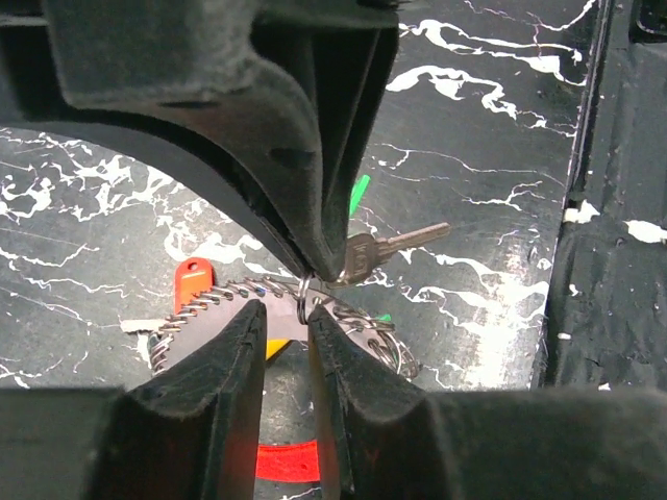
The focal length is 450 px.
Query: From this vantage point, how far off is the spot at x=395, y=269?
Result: 254mm
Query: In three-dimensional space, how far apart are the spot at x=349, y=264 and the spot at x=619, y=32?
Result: 267mm
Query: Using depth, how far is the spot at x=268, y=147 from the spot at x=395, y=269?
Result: 184mm
